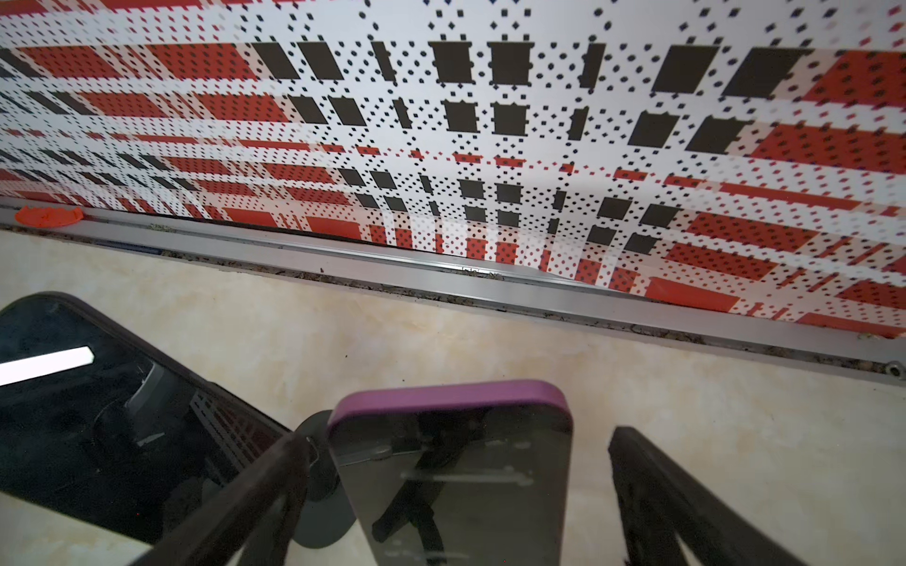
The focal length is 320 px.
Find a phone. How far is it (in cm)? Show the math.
Position in the image: (451, 458)
Edges: (339, 473), (568, 473)
Size in pixels = 568 − 339 = 229 px
Real size ≈ 6.9 cm
Depth = focal length × real size ÷ size in pixels = 320 × 6.9 ÷ 229 = 9.6 cm
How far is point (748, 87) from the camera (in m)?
0.14
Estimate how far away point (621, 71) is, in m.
0.15
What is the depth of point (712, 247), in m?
0.24
